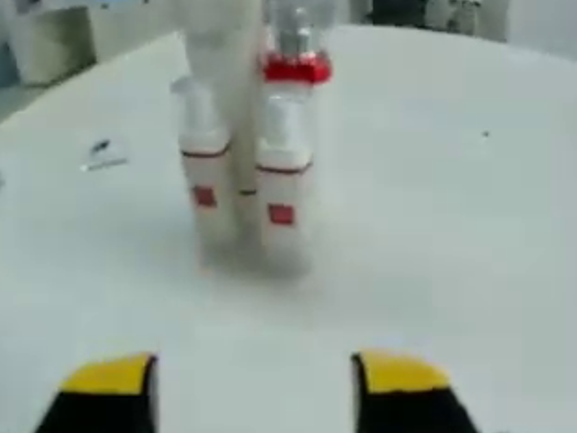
- width (the small white bottle near (206, 142)): 1.2 in.
